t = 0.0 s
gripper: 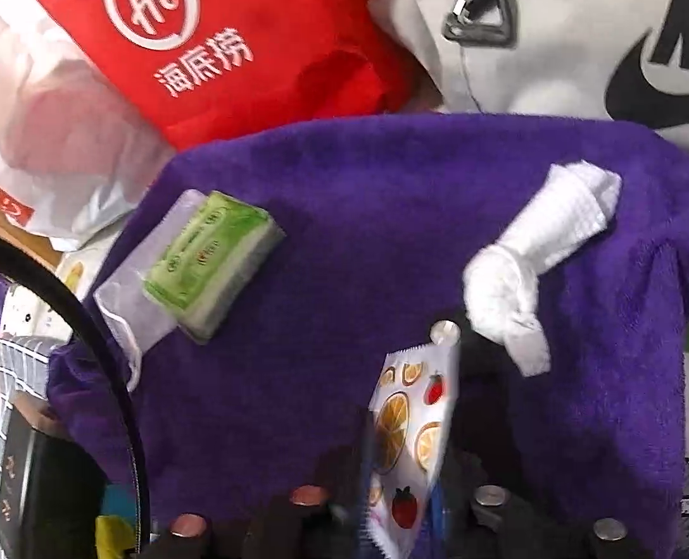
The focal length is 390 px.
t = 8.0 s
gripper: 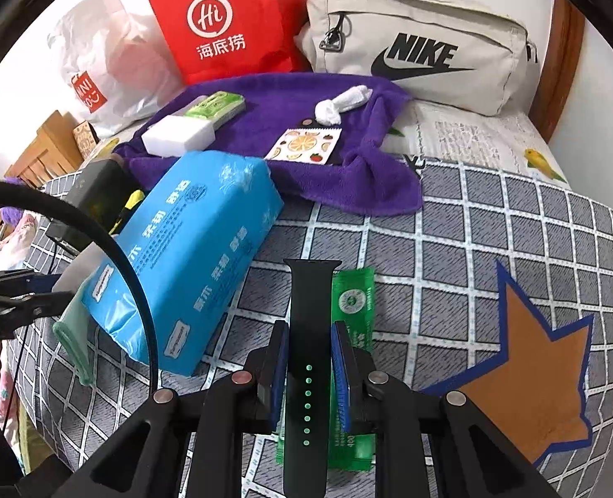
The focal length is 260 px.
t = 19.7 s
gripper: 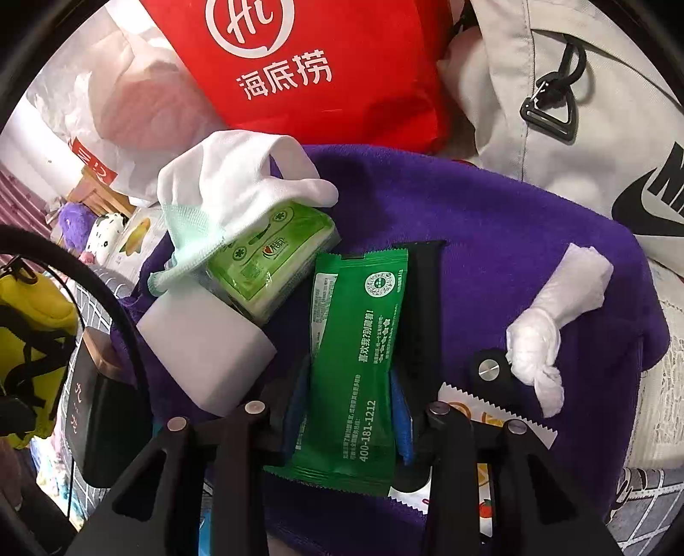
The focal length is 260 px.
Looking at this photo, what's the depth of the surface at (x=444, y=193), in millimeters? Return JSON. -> {"value_mm": 145}
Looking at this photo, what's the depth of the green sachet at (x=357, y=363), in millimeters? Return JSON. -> {"value_mm": 113}
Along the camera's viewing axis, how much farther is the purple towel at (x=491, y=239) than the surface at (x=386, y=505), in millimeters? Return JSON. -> {"value_mm": 41}
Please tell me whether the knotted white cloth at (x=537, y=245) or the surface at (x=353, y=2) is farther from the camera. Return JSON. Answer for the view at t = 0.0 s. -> {"value": "surface at (x=353, y=2)"}
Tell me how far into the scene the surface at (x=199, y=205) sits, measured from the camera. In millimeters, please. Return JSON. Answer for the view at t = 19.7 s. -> {"value_mm": 141}
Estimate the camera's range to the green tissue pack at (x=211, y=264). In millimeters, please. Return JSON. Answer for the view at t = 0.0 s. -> {"value_mm": 195}
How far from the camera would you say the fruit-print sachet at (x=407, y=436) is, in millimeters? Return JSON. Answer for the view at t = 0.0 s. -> {"value_mm": 100}
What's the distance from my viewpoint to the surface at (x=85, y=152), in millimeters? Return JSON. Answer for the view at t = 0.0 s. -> {"value_mm": 299}
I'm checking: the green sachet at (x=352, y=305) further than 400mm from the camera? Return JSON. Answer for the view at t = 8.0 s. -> {"value": false}
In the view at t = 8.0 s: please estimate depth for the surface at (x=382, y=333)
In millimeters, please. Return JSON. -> {"value_mm": 150}
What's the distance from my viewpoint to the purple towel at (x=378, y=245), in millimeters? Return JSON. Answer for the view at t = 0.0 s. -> {"value_mm": 185}
